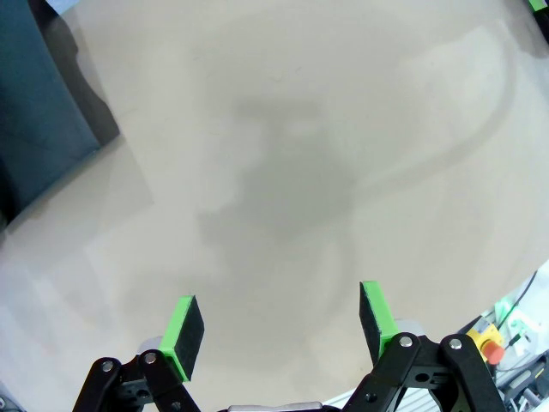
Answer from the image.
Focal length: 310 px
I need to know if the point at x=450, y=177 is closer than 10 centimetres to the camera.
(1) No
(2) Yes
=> (1) No
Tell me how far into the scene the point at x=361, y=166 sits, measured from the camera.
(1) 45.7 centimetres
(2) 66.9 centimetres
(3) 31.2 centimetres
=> (3) 31.2 centimetres
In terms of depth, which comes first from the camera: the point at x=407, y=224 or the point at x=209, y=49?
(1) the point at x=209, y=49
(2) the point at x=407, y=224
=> (1) the point at x=209, y=49
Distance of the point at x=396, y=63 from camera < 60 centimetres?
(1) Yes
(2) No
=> (1) Yes
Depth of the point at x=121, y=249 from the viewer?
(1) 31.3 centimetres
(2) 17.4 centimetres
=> (1) 31.3 centimetres
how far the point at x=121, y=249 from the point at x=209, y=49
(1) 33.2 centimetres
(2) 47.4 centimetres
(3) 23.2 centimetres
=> (3) 23.2 centimetres
